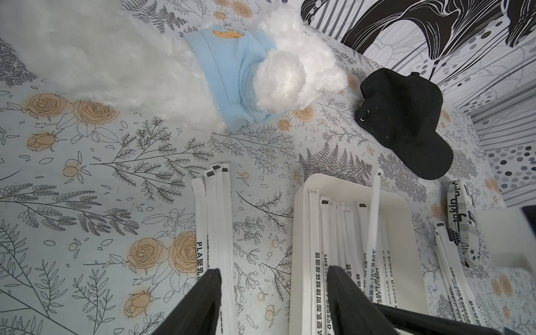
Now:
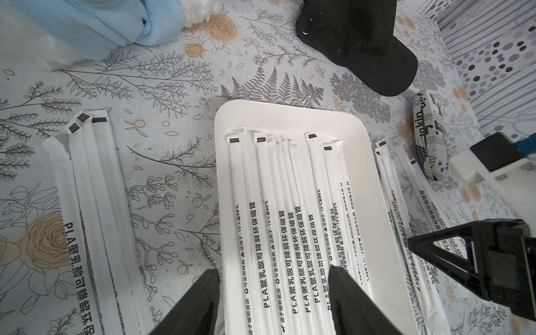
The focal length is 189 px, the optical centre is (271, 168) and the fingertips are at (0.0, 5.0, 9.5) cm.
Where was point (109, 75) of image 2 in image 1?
[231, 137]
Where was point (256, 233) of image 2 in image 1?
[318, 279]
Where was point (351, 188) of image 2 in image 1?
[390, 257]
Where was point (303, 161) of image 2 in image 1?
[355, 225]
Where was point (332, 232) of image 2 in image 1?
[374, 295]
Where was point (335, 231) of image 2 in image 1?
[377, 294]
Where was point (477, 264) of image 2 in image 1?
out of view
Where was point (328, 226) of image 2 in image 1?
[372, 288]
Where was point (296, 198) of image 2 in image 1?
[347, 256]
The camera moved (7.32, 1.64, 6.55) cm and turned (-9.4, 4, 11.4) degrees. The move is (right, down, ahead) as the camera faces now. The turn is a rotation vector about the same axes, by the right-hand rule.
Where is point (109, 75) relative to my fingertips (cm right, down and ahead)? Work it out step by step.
Same point in image 1: (231, 137)
Lens distortion: small
With the camera's turn undone = (231, 137) rotated by (9.4, -4, -11.4) degrees = (206, 114)
Disparity in x = 206 - 109 = 97 px
Pixels from centre = 206 - 271 = -65 px
Depth = (focal length · move right - pixels from centre · move ahead) / disparity = (189 · 7.32 - (-65) · 6.55) / 97 = (1383.48 - (-425.75)) / 97 = 1809.23 / 97 = 18.7 cm
Right of the camera ≈ -16.0 cm
Down from the camera ≈ -8.7 cm
From the fingertips = (right, down, depth) - fingertips = (-16.0, -8.7, 18.7) - (0.0, 5.0, 9.5) = (-16.0, -13.7, 9.2) cm
Between the fingers? no
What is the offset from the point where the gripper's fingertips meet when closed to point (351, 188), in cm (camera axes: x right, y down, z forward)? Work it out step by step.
Same point in image 1: (390, 257)
Lens distortion: small
With the camera's turn undone = (390, 257) rotated by (9.4, -4, -11.4) degrees = (378, 198)
Disparity in x = 378 - 351 = 27 px
Pixels from centre = 378 - 271 = 107 px
Depth = (focal length · move right - pixels from centre · move ahead) / disparity = (189 · 7.32 - 107 · 6.55) / 27 = (1383.48 - 700.85) / 27 = 682.63 / 27 = 25.3 cm
Right of the camera ≈ 10.7 cm
Down from the camera ≈ 2.4 cm
From the fingertips = (right, down, depth) - fingertips = (10.7, 2.4, 25.3) - (0.0, 5.0, 9.5) = (10.7, -2.6, 15.8) cm
Between the fingers? no
